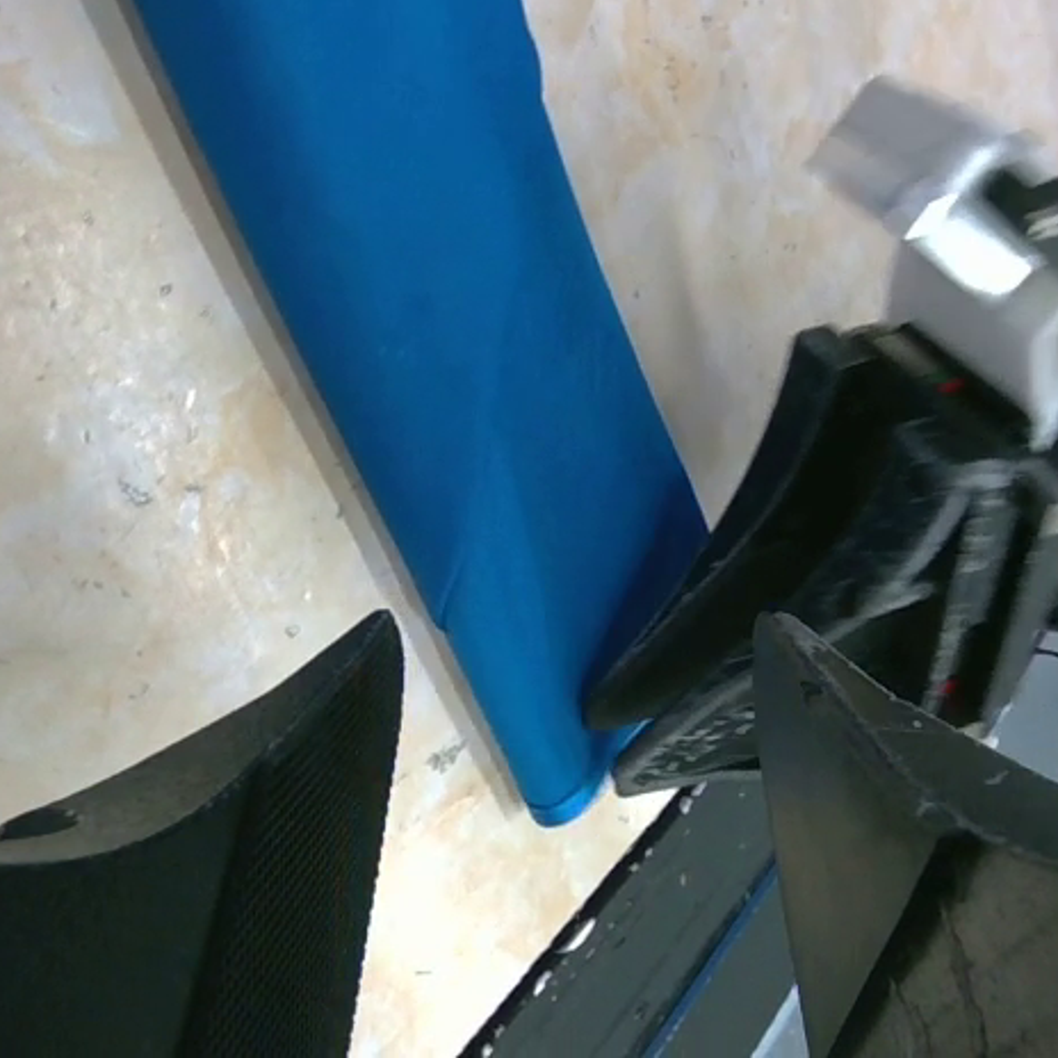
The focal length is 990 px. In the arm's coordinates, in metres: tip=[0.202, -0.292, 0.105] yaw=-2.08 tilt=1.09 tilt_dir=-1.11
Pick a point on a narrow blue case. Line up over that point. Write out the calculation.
Narrow blue case: pixel (443, 306)
Spot straight below the gripper: (265, 585)
Gap right in the picture ~ 0.026 m
Gap up in the picture ~ 0.059 m
Picture right, in the arm's axes = (cos(yaw), sin(yaw)) = (cos(-2.08), sin(-2.08)) = (-0.487, -0.873)
Picture up, in the arm's axes = (-sin(yaw), cos(yaw)) = (0.873, -0.487)
Move = gap right * picture right + gap up * picture up = 0.026 * (-0.487, -0.873) + 0.059 * (0.873, -0.487) = (0.039, -0.051) m
Target = tip + move = (0.202, -0.292) + (0.039, -0.051) = (0.241, -0.343) m
Length of the move = sqrt(0.039**2 + (-0.051)**2) = 0.064 m
Lined up before the move (within 0.02 m)? 0.064 >= 0.02, so no
